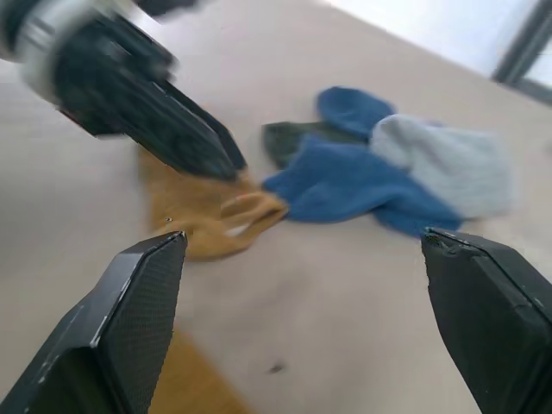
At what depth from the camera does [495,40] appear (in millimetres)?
710

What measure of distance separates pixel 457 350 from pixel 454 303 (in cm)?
1.1

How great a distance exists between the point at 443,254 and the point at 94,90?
16.9 centimetres

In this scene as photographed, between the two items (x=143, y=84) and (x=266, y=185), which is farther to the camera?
(x=266, y=185)

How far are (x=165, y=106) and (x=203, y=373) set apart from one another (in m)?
0.129

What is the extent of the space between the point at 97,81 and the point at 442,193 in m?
0.256

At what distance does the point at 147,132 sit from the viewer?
17.6cm

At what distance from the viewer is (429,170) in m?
0.285

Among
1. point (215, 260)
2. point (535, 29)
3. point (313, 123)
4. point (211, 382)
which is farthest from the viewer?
point (535, 29)

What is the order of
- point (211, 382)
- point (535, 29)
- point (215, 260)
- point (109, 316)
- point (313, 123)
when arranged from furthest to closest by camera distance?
1. point (535, 29)
2. point (313, 123)
3. point (215, 260)
4. point (211, 382)
5. point (109, 316)

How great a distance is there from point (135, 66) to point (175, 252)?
0.392 ft

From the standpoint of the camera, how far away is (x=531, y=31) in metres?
0.665

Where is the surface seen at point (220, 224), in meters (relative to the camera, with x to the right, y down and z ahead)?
(-0.033, 0.012, 0.224)

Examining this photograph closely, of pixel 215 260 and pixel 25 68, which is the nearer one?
pixel 25 68

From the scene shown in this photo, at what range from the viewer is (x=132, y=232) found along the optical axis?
8.54 inches

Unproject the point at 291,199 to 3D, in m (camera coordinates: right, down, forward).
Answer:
(0.015, -0.005, 0.255)

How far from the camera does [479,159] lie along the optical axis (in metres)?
0.272

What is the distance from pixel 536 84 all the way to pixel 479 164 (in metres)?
0.604

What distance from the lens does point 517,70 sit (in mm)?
696

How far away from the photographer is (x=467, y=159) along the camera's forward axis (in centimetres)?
27.4

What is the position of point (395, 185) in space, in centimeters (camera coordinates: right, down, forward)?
(9.8, -1.6, 26.5)

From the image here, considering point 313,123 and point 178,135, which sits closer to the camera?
point 178,135

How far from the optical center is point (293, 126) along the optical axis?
32.0 centimetres
